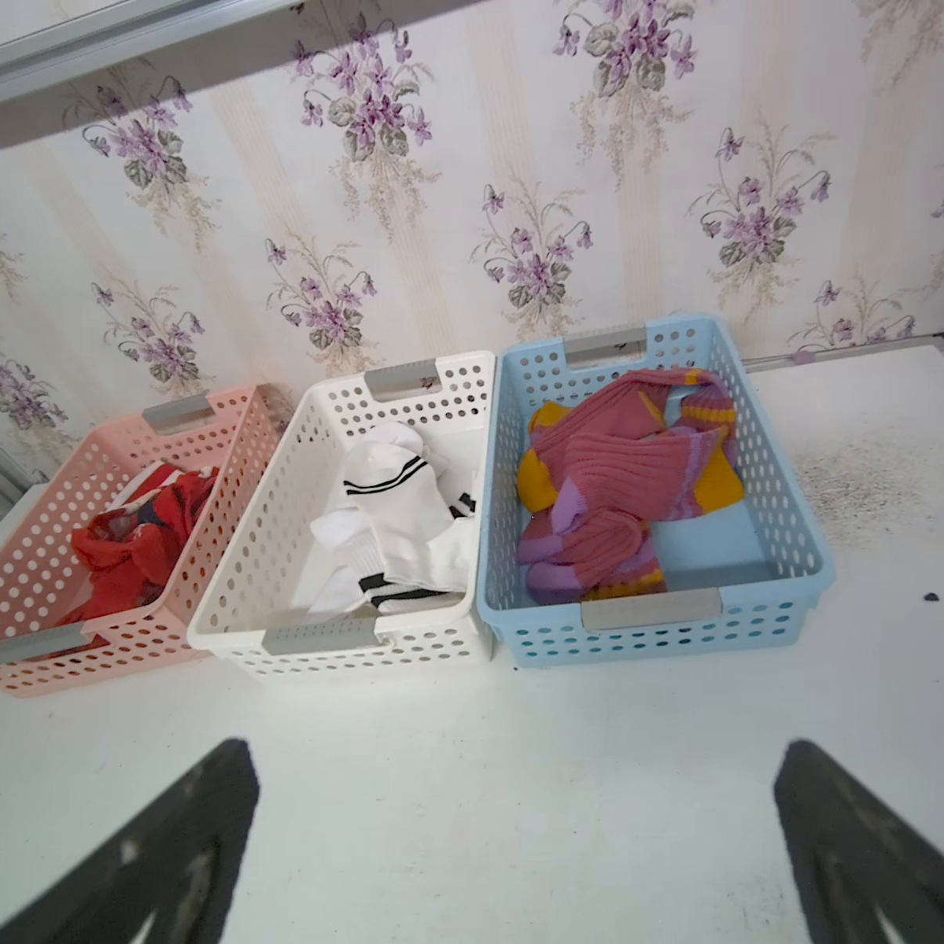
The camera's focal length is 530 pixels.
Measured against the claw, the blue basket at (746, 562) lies right.
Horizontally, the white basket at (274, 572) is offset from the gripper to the left.
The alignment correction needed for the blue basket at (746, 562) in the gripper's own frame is 18.0 centimetres to the right and 15.1 centimetres down.
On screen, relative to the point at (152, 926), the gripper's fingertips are higher.
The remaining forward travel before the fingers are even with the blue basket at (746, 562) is 27.0 centimetres.
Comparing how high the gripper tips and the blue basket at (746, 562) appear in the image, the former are lower.
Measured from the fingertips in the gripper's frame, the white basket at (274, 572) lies 20.9 centimetres to the left, 19.7 centimetres down and 31.6 centimetres forward.
